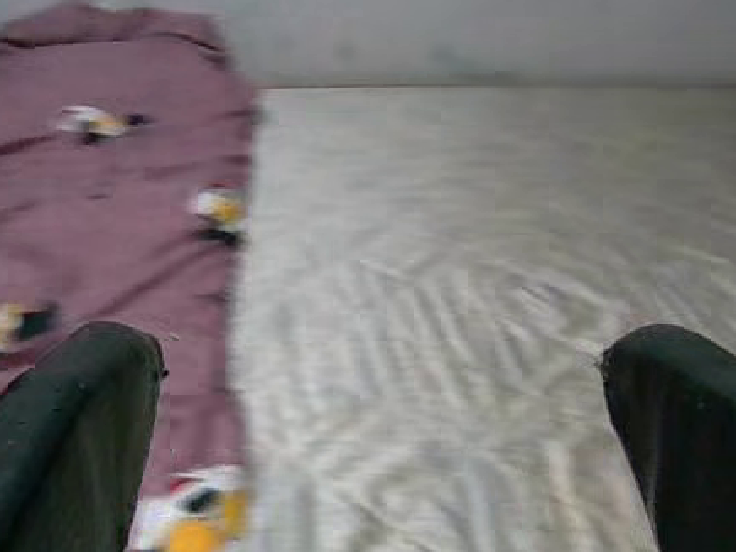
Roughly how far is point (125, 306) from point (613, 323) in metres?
0.502

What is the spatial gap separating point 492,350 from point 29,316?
0.451 m

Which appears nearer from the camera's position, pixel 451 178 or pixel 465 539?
pixel 465 539

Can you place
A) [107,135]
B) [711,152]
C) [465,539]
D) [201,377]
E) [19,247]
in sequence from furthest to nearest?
1. [711,152]
2. [107,135]
3. [19,247]
4. [201,377]
5. [465,539]

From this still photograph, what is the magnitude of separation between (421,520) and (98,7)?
3.465 ft

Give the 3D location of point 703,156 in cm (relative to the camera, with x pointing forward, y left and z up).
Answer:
(110.6, -51.9, 18.5)

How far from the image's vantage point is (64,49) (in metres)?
1.106

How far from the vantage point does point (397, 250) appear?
0.832 metres

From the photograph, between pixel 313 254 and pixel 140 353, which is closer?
pixel 140 353

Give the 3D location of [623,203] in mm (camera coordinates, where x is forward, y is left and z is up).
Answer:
(961, -347, 98)

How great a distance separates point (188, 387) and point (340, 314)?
0.659 ft

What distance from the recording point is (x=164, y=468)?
51.2 centimetres

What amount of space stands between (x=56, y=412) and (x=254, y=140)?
3.447 feet

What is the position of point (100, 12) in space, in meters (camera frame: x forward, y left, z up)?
(1.166, 0.456, 0.447)

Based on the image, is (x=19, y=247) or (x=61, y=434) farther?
(x=19, y=247)

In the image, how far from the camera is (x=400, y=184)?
97.4 centimetres

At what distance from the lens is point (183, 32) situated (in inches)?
45.83

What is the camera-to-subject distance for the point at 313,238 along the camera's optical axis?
0.847 metres

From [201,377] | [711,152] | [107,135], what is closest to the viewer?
[201,377]

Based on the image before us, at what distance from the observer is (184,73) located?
3.621 feet

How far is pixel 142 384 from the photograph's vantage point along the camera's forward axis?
9.0 cm

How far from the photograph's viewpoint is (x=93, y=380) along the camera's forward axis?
75mm

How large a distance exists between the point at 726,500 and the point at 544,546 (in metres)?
0.472
